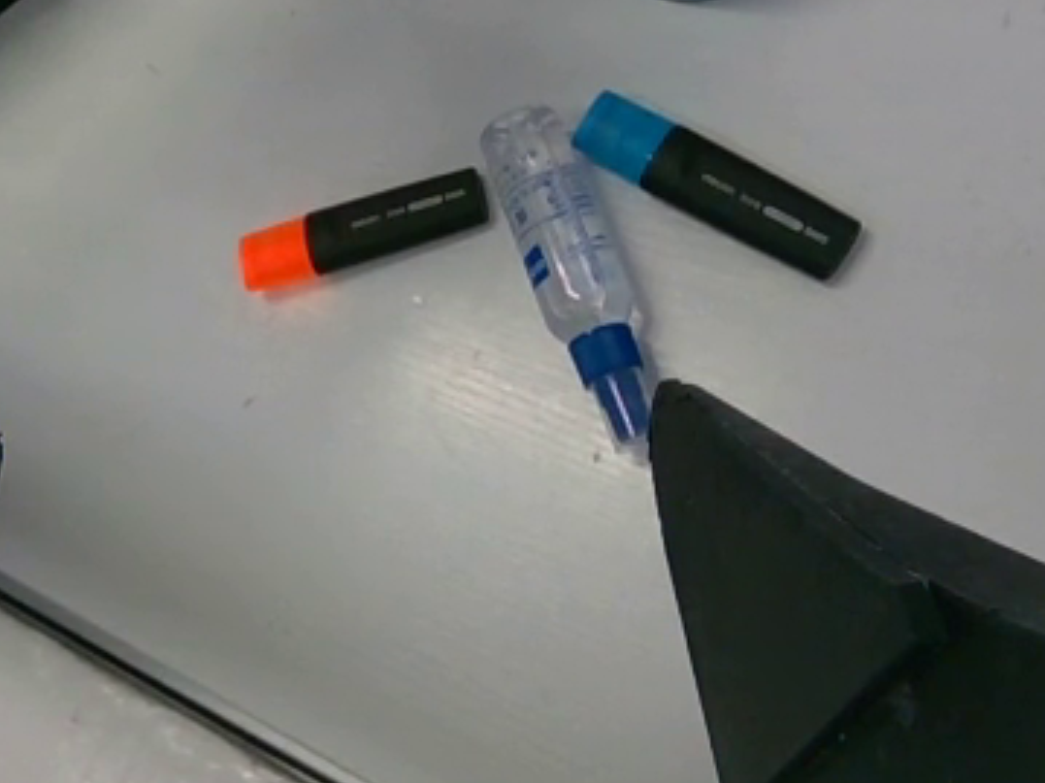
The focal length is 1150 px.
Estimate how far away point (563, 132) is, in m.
0.42
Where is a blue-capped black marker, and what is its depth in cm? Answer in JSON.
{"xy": [682, 167], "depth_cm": 40.3}
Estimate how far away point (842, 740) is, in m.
0.09
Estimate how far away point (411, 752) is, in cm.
39.8
